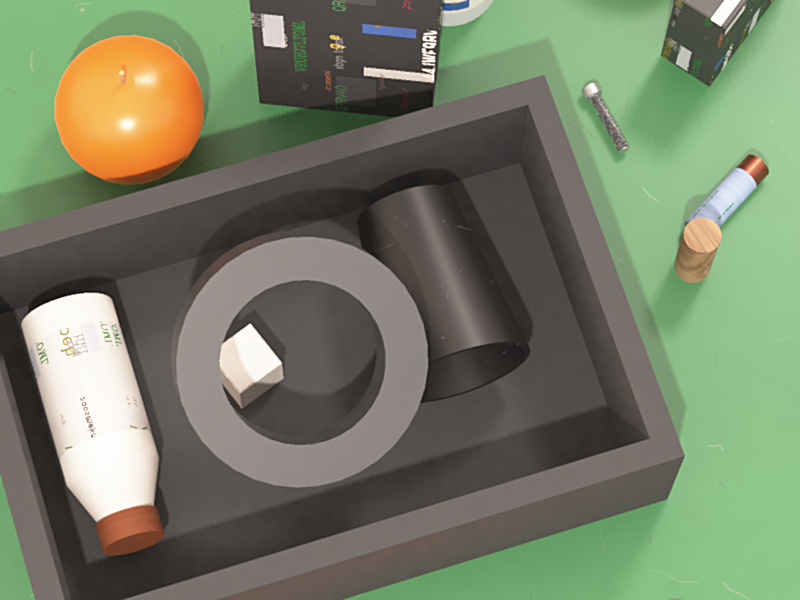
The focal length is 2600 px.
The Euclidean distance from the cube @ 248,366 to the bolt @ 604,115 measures 0.23 meters.
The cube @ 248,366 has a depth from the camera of 1.25 meters.
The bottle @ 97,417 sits 1.22 meters from the camera.
